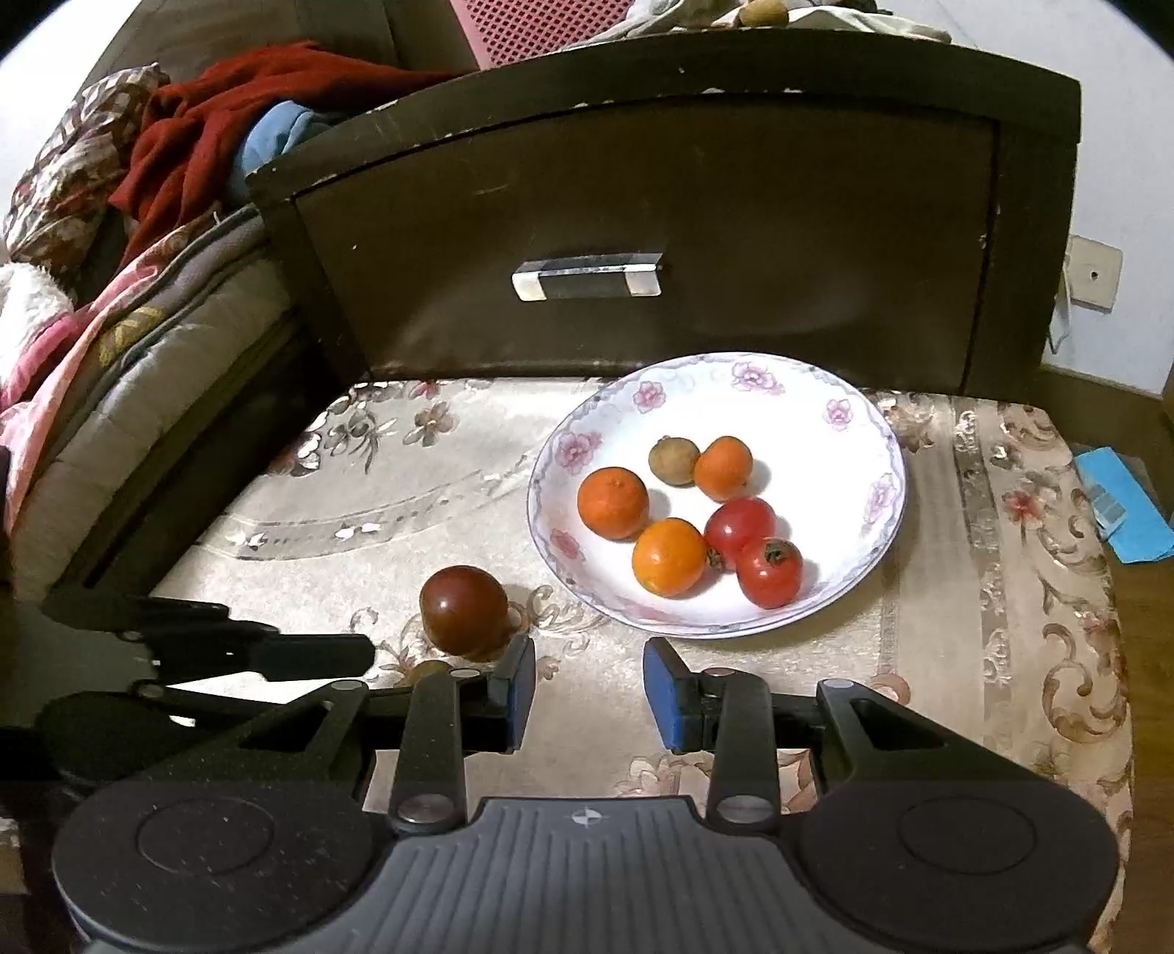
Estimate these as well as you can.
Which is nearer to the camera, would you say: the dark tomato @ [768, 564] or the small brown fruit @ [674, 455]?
Between the dark tomato @ [768, 564] and the small brown fruit @ [674, 455], the lens is nearest to the dark tomato.

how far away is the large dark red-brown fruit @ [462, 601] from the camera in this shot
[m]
The distance from the camera to the large dark red-brown fruit @ [462, 601] is 0.238 m.

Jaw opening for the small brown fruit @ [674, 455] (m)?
From the image, the width of the small brown fruit @ [674, 455] is estimated at 0.023 m.

